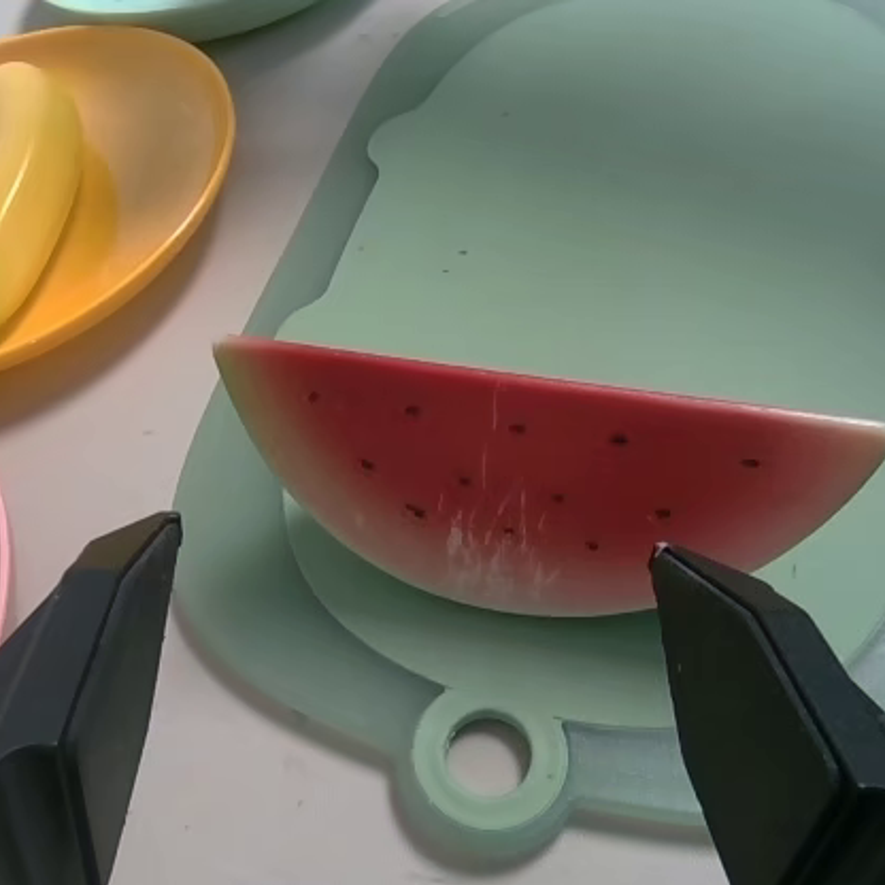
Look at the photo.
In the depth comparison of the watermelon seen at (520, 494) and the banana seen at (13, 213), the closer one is the watermelon.
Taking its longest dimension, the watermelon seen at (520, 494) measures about 11.2 centimeters.
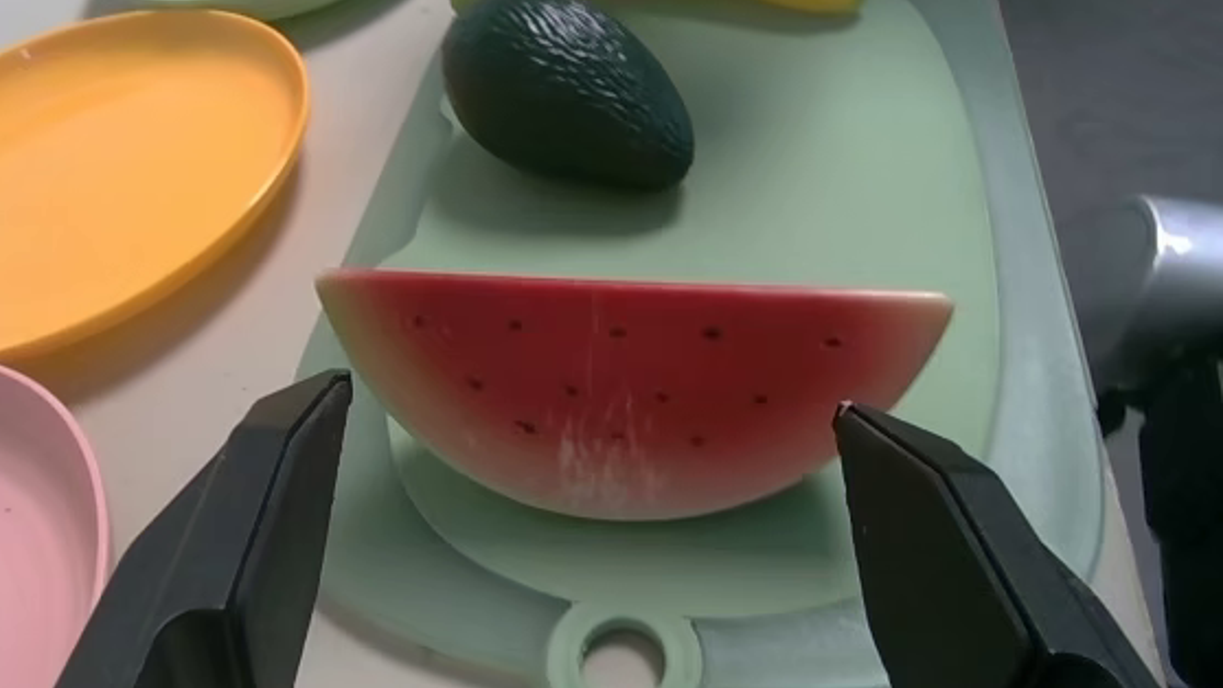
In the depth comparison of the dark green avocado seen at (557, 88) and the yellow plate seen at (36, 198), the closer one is the dark green avocado.
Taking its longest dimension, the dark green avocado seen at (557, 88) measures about 9.2 centimeters.
